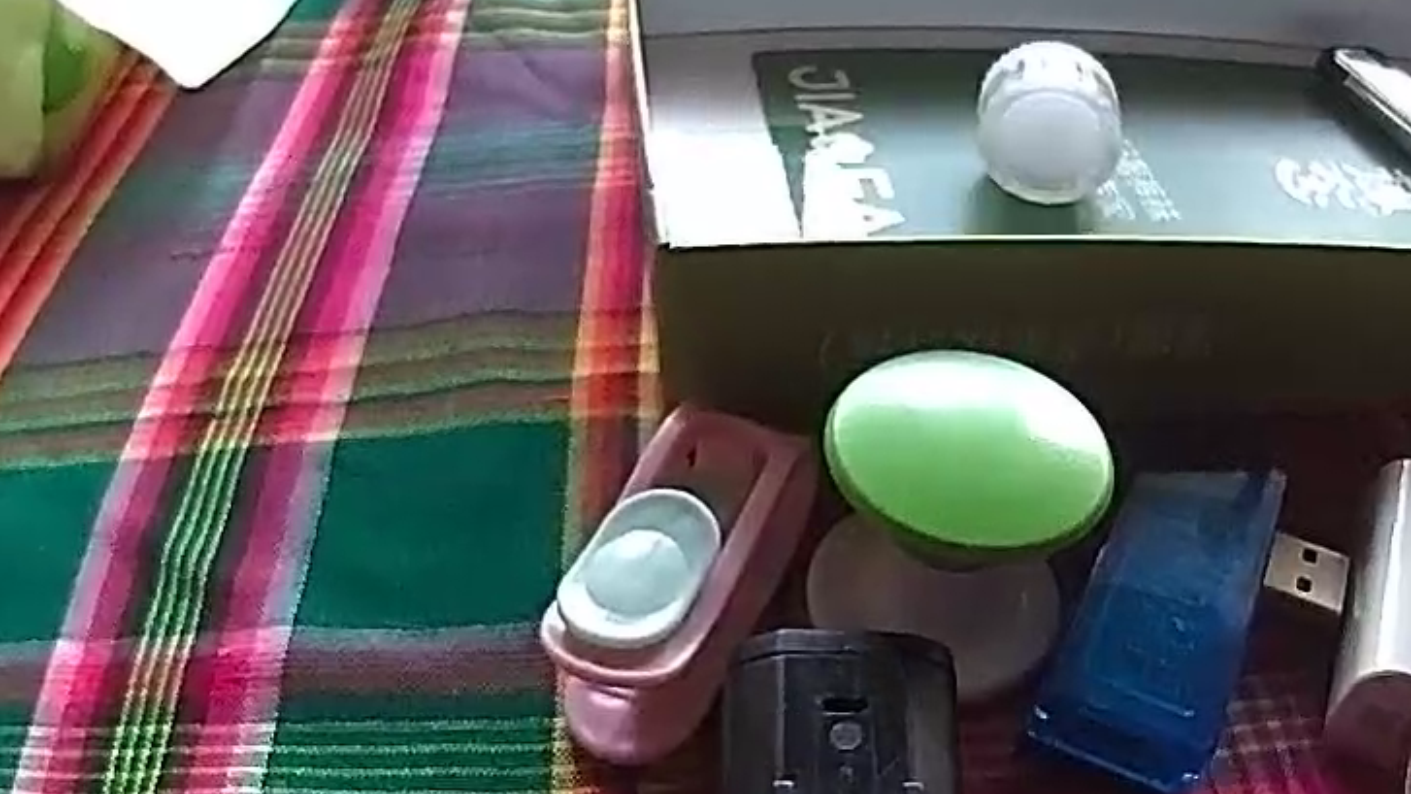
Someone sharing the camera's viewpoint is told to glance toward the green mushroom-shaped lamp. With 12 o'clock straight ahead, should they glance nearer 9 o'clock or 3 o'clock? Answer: 3 o'clock
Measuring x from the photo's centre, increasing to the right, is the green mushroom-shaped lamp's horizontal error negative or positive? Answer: positive
